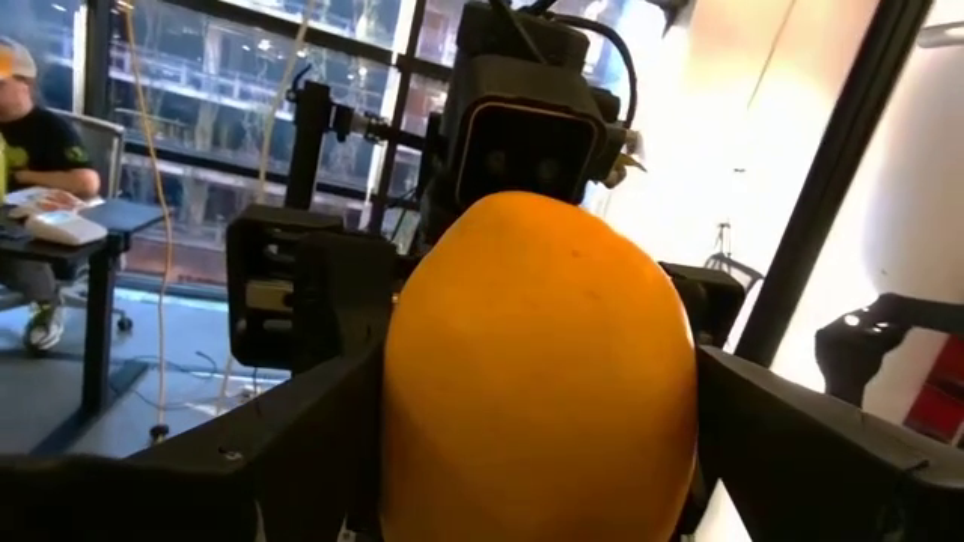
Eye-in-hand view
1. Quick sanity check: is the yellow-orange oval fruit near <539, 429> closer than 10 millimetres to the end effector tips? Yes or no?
No.
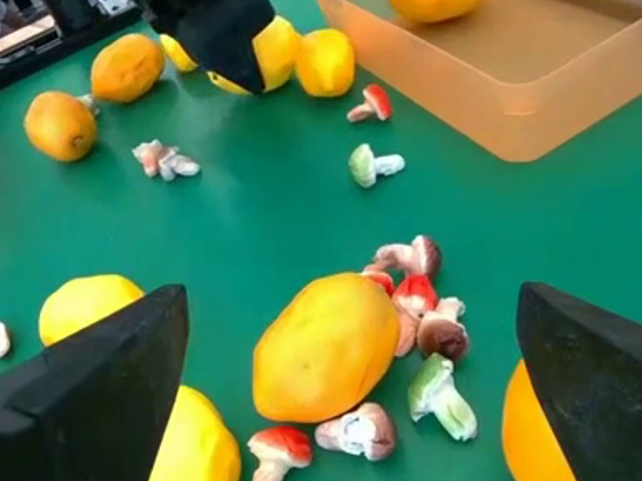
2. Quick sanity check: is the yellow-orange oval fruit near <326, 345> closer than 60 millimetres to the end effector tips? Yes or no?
No.
